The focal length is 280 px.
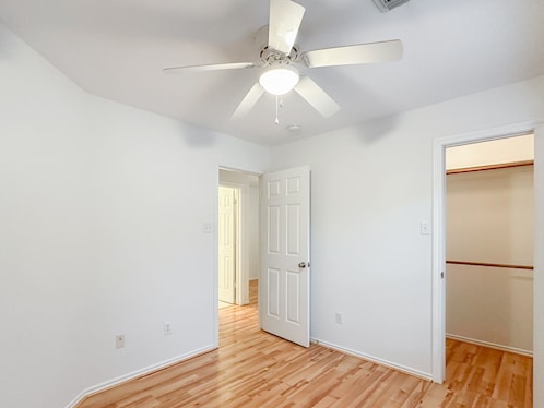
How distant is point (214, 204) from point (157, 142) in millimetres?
845

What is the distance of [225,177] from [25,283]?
343cm

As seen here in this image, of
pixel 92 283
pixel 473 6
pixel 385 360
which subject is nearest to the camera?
pixel 473 6

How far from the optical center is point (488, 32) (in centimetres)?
165

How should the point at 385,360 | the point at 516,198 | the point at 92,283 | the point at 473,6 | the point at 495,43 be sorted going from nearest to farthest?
1. the point at 473,6
2. the point at 495,43
3. the point at 92,283
4. the point at 385,360
5. the point at 516,198

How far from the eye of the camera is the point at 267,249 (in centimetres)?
357

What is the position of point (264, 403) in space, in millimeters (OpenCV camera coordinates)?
(-60, 1513, 1989)

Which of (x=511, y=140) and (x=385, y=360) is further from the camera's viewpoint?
(x=511, y=140)

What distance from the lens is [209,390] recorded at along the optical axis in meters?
2.13

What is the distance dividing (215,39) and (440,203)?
2150 mm

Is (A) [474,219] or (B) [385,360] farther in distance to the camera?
(A) [474,219]

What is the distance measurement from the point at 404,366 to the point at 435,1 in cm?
272

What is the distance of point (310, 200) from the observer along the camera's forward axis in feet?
10.9

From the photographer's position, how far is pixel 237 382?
2.26 metres

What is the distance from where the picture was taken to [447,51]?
71.3 inches

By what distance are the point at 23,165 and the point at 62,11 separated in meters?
0.86

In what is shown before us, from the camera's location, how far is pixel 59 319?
1.79 metres

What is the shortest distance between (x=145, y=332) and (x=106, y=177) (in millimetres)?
1423

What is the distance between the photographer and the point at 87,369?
204 centimetres

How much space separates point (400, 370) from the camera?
8.26ft

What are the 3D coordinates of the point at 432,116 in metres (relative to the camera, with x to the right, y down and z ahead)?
(1.38, -0.75, 2.56)

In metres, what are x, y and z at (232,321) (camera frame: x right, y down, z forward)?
(-0.59, 1.70, 3.86)

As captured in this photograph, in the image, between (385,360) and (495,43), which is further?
(385,360)
